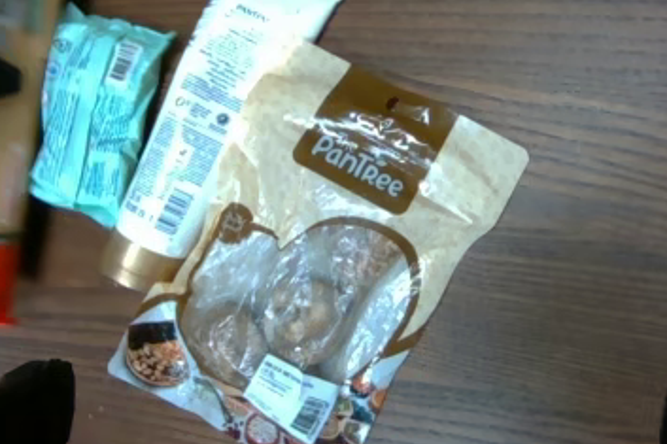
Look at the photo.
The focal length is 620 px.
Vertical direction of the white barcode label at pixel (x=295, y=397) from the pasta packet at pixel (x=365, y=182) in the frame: down
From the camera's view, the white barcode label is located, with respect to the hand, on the left.
